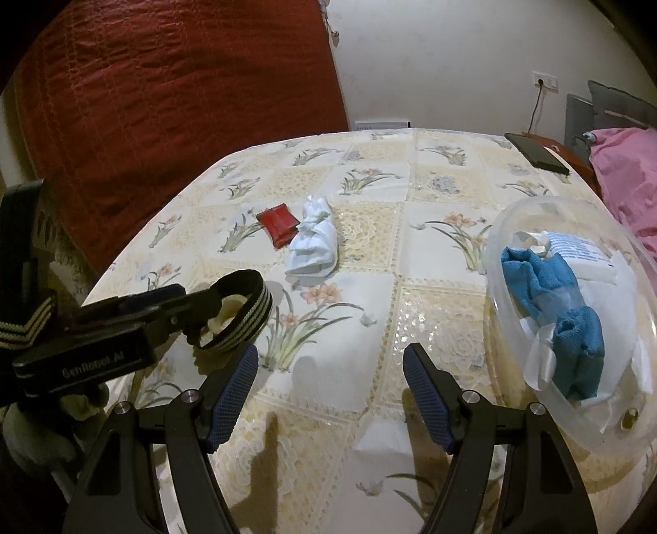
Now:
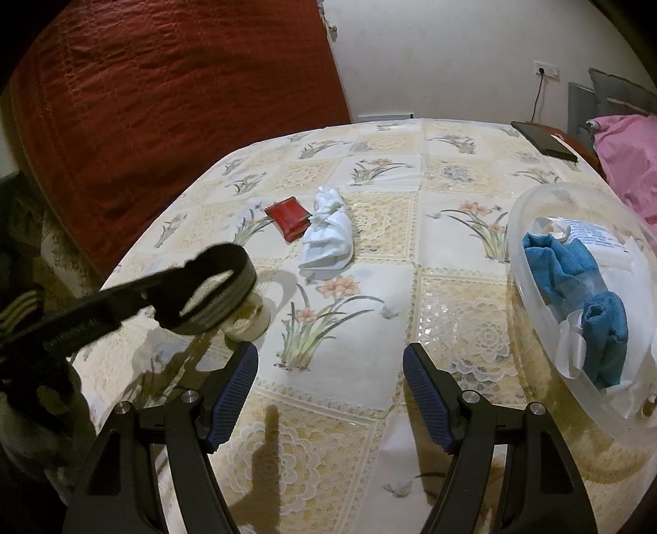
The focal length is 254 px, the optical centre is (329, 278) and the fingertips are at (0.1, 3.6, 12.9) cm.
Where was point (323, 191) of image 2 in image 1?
[312, 200]
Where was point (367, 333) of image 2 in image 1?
[346, 339]
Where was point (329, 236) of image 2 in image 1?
[314, 245]
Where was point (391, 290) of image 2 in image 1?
[371, 298]
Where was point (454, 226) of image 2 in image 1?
[437, 237]
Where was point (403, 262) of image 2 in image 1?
[385, 271]
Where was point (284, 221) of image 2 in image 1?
[274, 228]
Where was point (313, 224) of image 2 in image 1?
[300, 233]
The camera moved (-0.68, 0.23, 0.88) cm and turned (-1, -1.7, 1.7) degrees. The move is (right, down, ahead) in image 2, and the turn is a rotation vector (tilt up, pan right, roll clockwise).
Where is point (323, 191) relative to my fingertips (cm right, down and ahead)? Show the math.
Match in image 1: (312, 200)
Lens distortion: small
Corrected for the turn = (312, 200) rotated by (1, 1.7, -1.7) degrees = (317, 196)
Shift in x = 317 - 323 = -6 px, too small to triangulate
Depth: about 22.6 cm
Right of the camera: about -0.5 cm
Down from the camera: about -8.1 cm
From the fingertips = (right, down, depth) - fingertips = (-0.5, -8.1, 22.6) - (0.1, 3.6, 12.9) = (-0.6, -11.7, 9.7) cm
Would the fingertips close on that exact spot? no
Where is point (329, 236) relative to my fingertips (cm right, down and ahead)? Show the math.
Match in image 1: (314, 245)
Lens distortion: small
Corrected for the turn = (314, 245) rotated by (1, 1.7, -1.7) degrees = (320, 241)
Shift in x = 320 - 329 = -9 px, too small to triangulate
Depth: about 18.5 cm
Right of the camera = (x - centre x) * depth / focal length = (329 - 329) * 18.5 / 254 = 0.0 cm
Down from the camera = (y - centre y) * depth / focal length = (236 - 278) * 18.5 / 254 = -3.1 cm
From the fingertips = (right, down, depth) - fingertips = (0.0, -3.1, 18.5) - (0.1, 3.6, 12.9) = (-0.1, -6.7, 5.6) cm
Would the fingertips close on that exact spot? no
